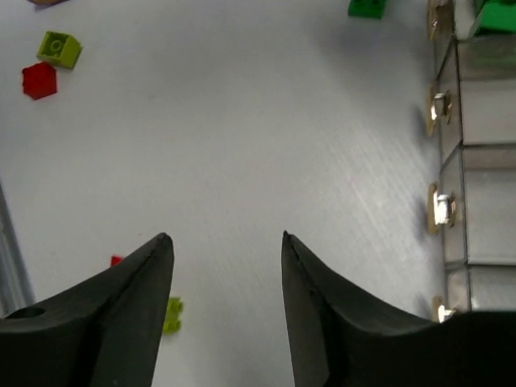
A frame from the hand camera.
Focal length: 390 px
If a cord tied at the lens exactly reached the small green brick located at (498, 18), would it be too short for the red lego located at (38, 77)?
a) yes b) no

a

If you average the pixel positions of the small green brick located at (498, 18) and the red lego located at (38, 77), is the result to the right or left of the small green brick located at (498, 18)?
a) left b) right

a

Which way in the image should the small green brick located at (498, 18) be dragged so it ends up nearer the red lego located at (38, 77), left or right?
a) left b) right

a

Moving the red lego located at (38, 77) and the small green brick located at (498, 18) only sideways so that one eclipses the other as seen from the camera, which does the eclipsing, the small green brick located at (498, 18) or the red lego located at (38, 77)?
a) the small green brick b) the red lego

a

